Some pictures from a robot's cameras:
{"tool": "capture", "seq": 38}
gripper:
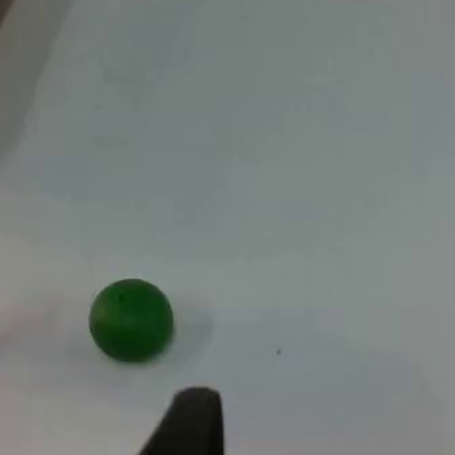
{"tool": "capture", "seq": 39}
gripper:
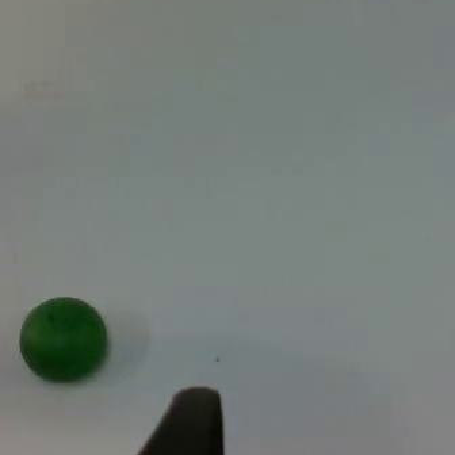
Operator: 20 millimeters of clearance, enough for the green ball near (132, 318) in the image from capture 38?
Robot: No.
